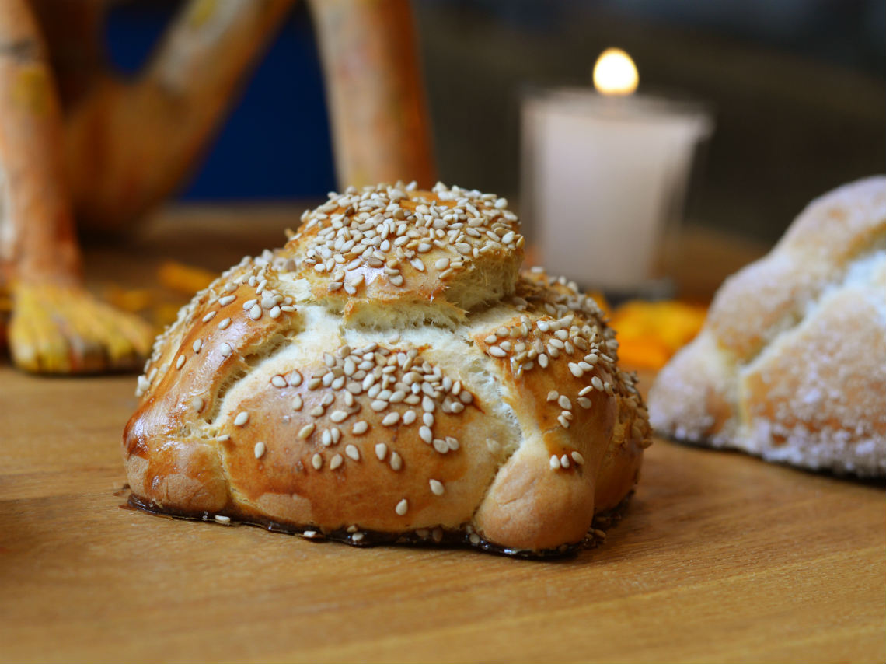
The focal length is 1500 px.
- What's the real length of the lit candle, longest dimension? Answer in millimeters.
- 73 millimeters.
- Report the depth value at the lit candle. Answer in millimeters.
- 452 millimeters.
- Measure the width of the lit candle from the image. Answer in millimeters.
- 50 millimeters.
